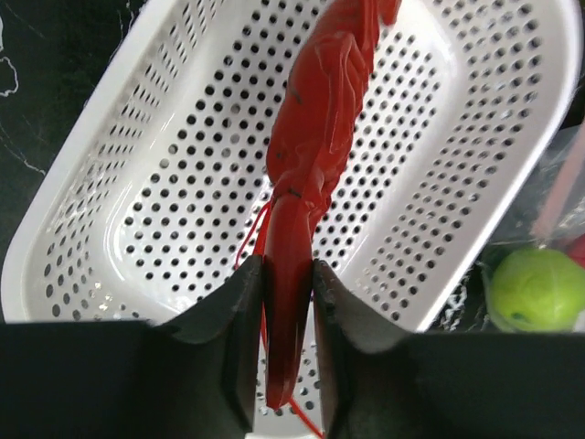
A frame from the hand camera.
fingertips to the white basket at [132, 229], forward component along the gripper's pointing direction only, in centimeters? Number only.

7.9

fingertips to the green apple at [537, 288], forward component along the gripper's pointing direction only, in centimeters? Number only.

8.1

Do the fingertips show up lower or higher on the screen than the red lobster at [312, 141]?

lower

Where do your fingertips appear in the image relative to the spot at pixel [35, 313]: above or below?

above

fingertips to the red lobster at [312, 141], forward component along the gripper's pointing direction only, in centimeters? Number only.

3.9

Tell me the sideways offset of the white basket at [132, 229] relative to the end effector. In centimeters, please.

11.4 to the left

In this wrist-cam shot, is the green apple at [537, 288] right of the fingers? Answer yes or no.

yes

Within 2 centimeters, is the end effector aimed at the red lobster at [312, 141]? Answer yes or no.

no

